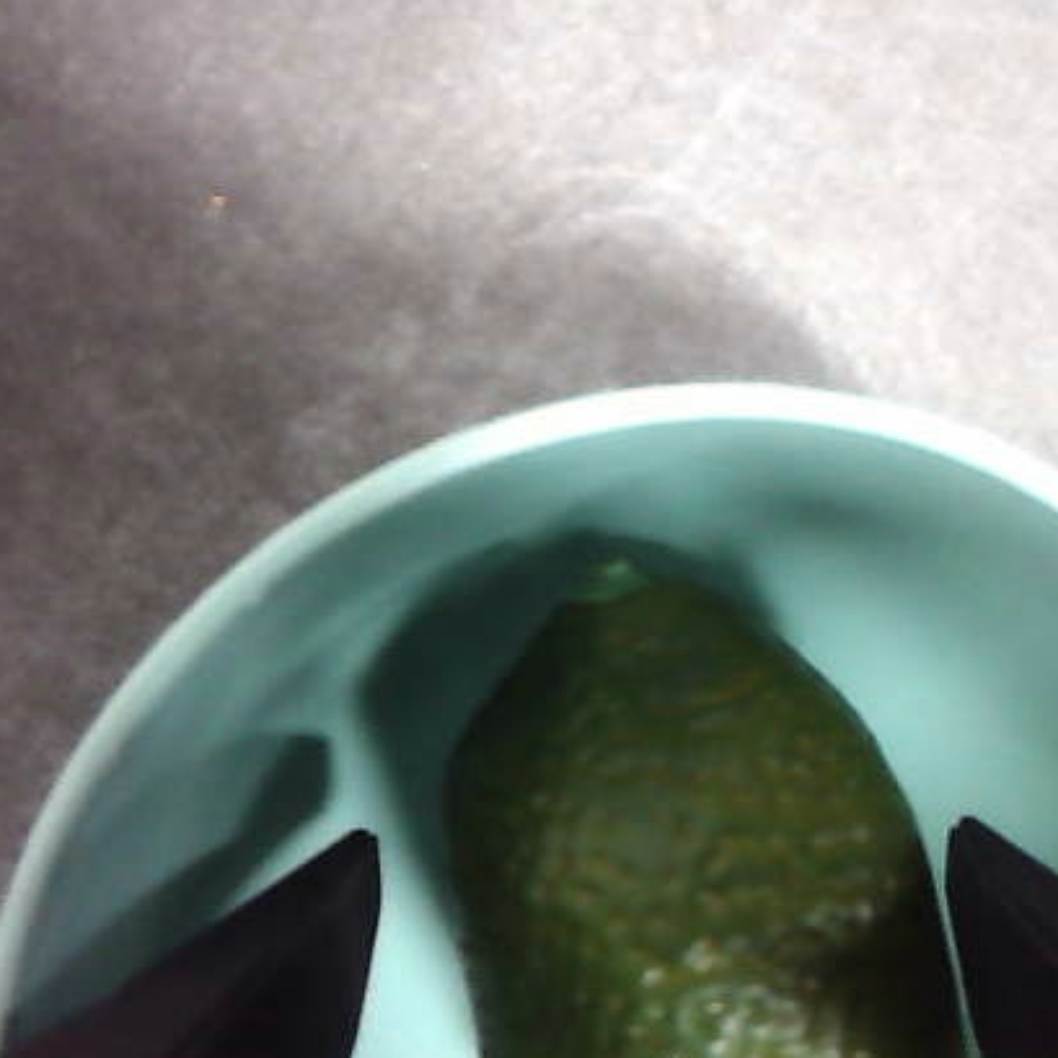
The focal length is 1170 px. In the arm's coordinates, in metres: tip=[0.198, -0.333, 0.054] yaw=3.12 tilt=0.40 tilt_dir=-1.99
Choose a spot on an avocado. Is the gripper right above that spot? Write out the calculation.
Avocado: at (704, 929)
Spot straight below the gripper: (678, 858)
Gap right in the image ≈ -0.002 m
Gap up in the image ≈ 0.000 m
Image right, in the arm's axes = (cos(yaw), sin(yaw)) = (cos(3.12), sin(3.12)) = (-1.000, 0.022)
Image up, in the arm's axes = (-sin(yaw), cos(yaw)) = (-0.022, -1.000)
Move = gap right × image right + gap up × image up = -0.002 × (-1.000, 0.022) + 0.000 × (-0.022, -1.000) = (0.002, 0.000) m
Goal = tip + move = (0.198, -0.333) + (0.002, 0.000) = (0.200, -0.333) m
Distance to move = √(0.002² + 0.000²) = 0.002 m
Lined up (within 0.02 m)? 0.002 < 0.02, so yes
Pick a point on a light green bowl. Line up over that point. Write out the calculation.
Light green bowl: at (1048, 684)
Spot straight below the gripper: (678, 858)
Gap right in the image ≈ 0.043 m
Gap up in the image ≈ 0.018 m
Image right, in the arm's axes = (cos(yaw), sin(yaw)) = (cos(3.12), sin(3.12)) = (-1.000, 0.022)
Image up, in the arm's axes = (-sin(yaw), cos(yaw)) = (-0.022, -1.000)
Move = gap right × image right + gap up × image up = 0.043 × (-1.000, 0.022) + 0.018 × (-0.022, -1.000) = (-0.043, -0.017) m
Goal = tip + move = (0.198, -0.333) + (-0.043, -0.017) = (0.155, -0.350) m
Distance to move = √((-0.043)² + (-0.017)²) = 0.046 m
Lined up already (within 0.02 m)? 0.046 ≥ 0.02, so no
